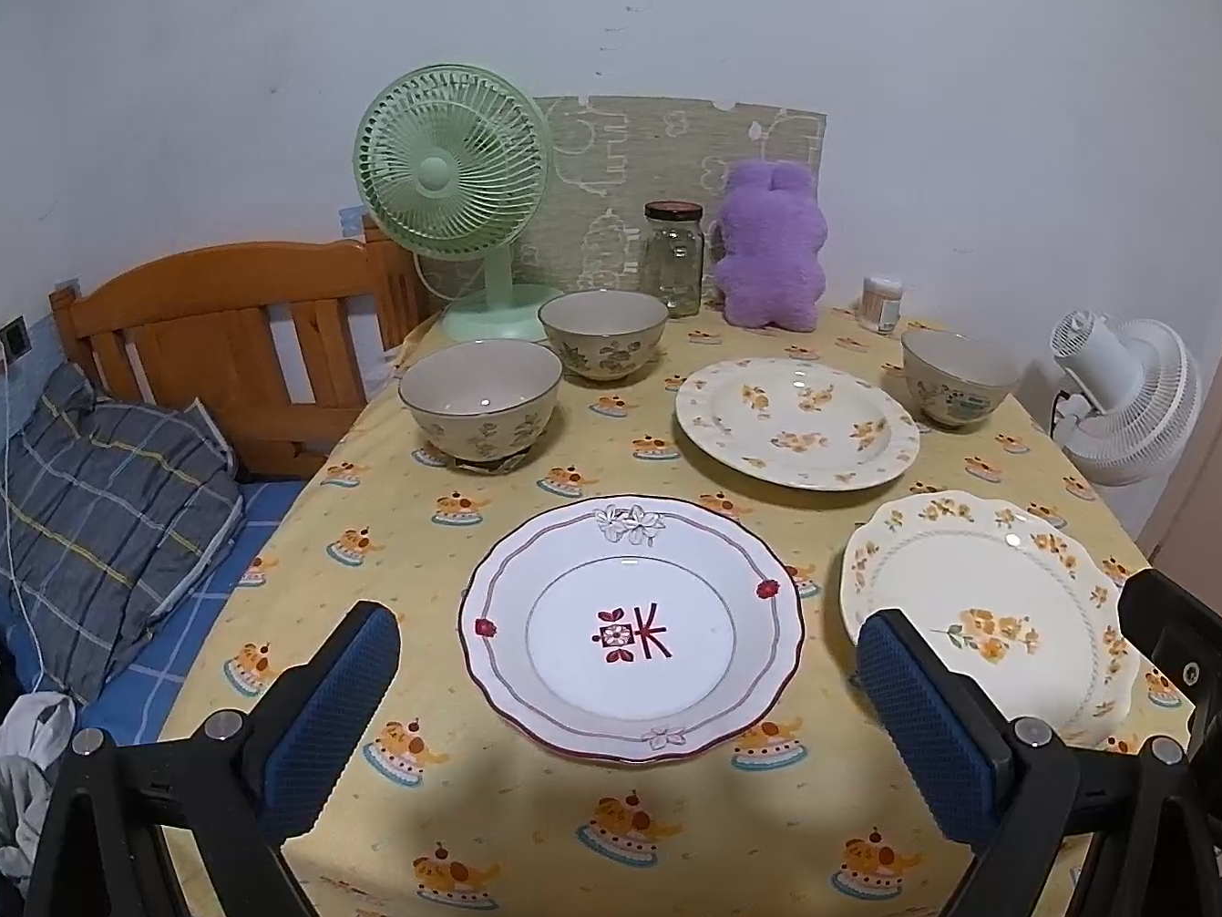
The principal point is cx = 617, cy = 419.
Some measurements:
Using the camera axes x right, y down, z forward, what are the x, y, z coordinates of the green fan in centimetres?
[-16.7, -27.9, 46.2]
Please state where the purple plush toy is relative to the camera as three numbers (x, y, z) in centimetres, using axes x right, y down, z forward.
[17.2, -20.3, 63.6]
